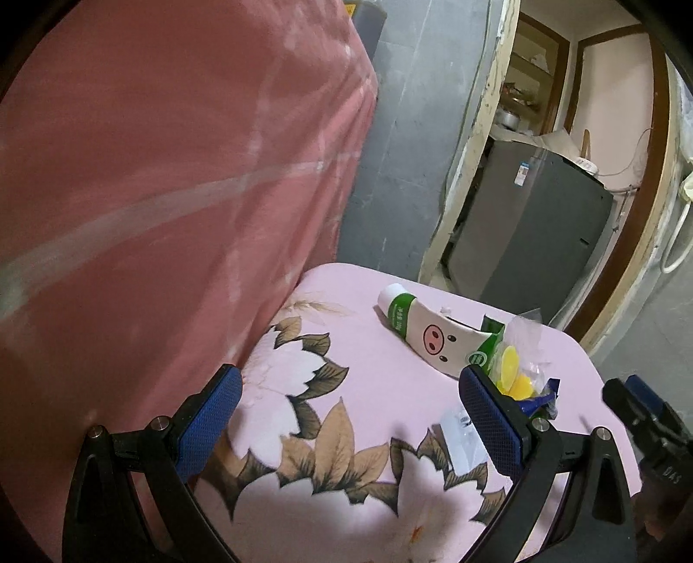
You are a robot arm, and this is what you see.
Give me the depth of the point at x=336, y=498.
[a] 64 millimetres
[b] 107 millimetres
b
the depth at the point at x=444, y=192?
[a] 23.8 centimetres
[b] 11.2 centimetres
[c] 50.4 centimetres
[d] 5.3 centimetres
c
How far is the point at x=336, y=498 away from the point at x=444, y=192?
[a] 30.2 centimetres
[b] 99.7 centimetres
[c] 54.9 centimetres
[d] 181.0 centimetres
c
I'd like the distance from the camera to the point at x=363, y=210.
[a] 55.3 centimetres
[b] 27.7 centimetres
a
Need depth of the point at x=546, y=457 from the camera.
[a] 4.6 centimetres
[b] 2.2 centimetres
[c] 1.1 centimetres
a
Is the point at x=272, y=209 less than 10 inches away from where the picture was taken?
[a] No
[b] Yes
b
